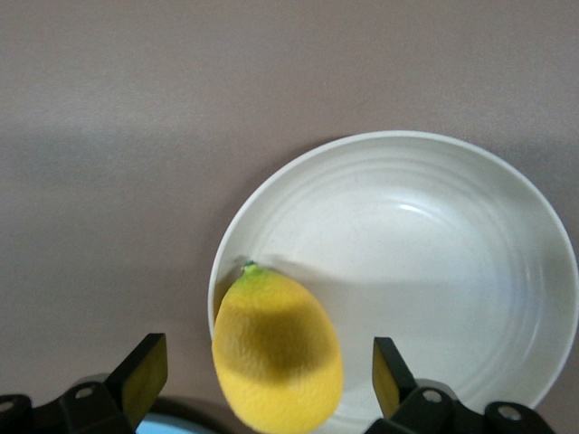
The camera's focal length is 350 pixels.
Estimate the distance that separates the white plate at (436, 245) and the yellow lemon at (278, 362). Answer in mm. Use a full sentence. The distance separating the white plate at (436, 245) and the yellow lemon at (278, 362) is roughly 108 millimeters.
